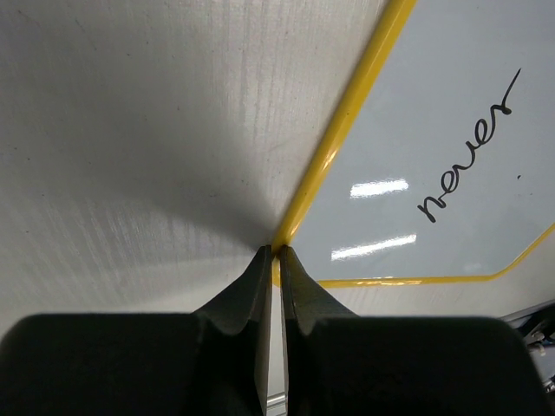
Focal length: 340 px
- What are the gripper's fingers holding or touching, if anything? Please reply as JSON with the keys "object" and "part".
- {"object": "glossy board with a yellow border", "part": "yellow edge near a corner"}
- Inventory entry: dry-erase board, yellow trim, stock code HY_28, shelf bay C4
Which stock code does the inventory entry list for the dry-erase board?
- The listed stock code is HY_28.
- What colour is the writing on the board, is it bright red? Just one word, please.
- Black
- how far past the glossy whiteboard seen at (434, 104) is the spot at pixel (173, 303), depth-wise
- Approx. 4.0 centimeters.
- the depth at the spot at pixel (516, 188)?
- Approx. 18.0 centimeters.
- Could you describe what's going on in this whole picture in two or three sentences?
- A dark two-fingered gripper reaches in from the bottom of the view toward a glossy pale board with a yellow border. The board has dark handwriting on it and bright reflections, and it lies on a light, slightly streaky surface. Some dark clutter shows at the lower right edge.
